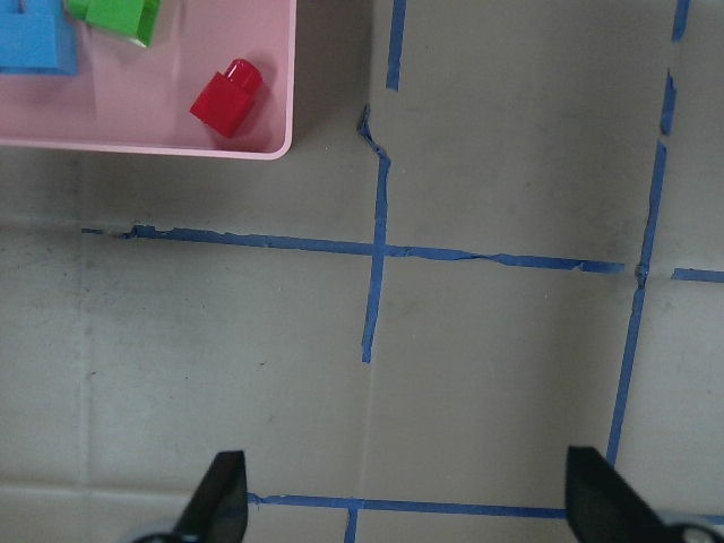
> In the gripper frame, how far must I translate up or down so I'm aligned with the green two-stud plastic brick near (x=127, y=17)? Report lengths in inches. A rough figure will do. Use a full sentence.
The TCP, moving up or down in gripper coordinates to center on the green two-stud plastic brick near (x=127, y=17), needs to go 9 inches up.
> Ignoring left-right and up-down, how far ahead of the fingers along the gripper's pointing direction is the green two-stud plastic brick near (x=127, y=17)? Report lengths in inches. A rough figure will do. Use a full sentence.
For the fingertips to be even with the green two-stud plastic brick near (x=127, y=17), the arm must advance 9 inches.
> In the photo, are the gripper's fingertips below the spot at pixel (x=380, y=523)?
No.
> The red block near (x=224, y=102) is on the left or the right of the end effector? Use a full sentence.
To bring the tool in line with the red block near (x=224, y=102), nudge it left.
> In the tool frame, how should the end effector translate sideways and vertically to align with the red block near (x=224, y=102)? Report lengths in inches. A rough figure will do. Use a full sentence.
Aligning the claw with the red block near (x=224, y=102) in the tool frame takes 5 inches left and 6 inches up.
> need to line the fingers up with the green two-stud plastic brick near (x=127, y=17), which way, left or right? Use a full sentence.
Relative to the gripper, the green two-stud plastic brick near (x=127, y=17) is on the left.
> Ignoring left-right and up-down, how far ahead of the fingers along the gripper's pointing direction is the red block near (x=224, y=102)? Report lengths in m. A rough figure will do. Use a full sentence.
Along where the gripper points, the separation between its tips and the red block near (x=224, y=102) is 0.25 metres.
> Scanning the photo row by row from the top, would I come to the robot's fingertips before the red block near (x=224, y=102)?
No.
